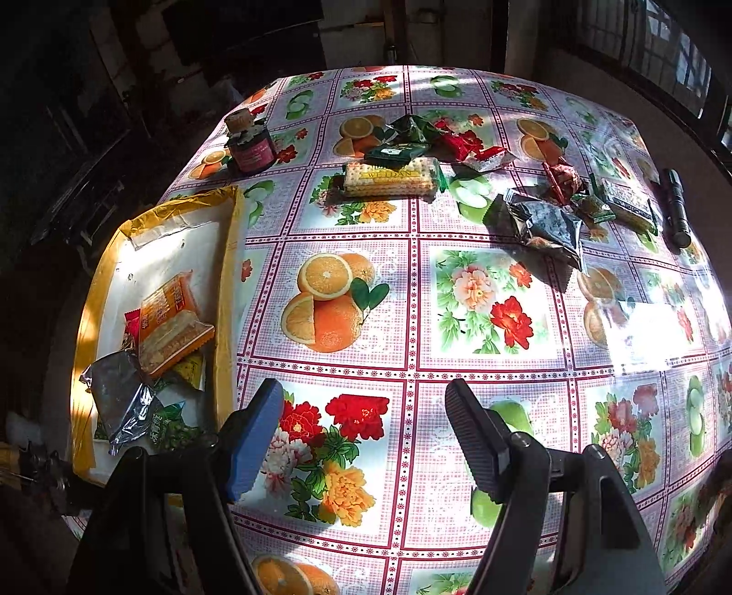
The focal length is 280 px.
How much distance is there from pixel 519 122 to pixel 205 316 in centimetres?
45.5

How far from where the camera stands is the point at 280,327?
0.215 metres

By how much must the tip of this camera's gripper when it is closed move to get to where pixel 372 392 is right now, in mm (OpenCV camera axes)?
(5, 22, 53)

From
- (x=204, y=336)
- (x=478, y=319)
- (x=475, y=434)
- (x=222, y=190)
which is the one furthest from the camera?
(x=222, y=190)

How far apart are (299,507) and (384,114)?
45.3 cm

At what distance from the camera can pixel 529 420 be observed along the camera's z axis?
6.20 inches

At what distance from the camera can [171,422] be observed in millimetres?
151

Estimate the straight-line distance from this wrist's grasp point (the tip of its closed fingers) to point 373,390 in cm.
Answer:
5.8

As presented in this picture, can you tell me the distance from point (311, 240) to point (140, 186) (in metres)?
1.585

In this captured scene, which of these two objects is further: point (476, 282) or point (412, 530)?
point (476, 282)

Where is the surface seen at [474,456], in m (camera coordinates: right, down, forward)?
(0.037, 0.050, 0.081)

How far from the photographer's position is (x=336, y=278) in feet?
0.761

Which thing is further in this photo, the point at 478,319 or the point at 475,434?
the point at 478,319

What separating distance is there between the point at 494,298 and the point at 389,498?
0.539 ft

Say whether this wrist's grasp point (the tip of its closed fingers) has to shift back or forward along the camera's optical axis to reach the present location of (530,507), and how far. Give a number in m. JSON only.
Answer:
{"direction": "back", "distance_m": 0.084}

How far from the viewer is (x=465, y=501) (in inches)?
5.43

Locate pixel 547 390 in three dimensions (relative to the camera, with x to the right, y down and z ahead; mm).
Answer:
(131, 59, 165)

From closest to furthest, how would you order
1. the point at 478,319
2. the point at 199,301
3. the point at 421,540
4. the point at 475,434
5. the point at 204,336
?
the point at 475,434
the point at 421,540
the point at 204,336
the point at 478,319
the point at 199,301

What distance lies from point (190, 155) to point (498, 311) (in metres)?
1.875

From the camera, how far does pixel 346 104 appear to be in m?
0.356

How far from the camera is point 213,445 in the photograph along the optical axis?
0.230 feet

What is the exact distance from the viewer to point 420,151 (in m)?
0.275

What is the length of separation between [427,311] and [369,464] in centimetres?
11.6

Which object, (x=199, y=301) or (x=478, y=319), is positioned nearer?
(x=478, y=319)

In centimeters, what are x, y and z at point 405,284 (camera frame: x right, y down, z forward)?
(3.2, -1.8, 22.0)

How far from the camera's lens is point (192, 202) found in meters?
0.267

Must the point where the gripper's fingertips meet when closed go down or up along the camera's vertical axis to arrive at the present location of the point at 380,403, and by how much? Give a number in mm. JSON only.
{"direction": "down", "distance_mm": 28}
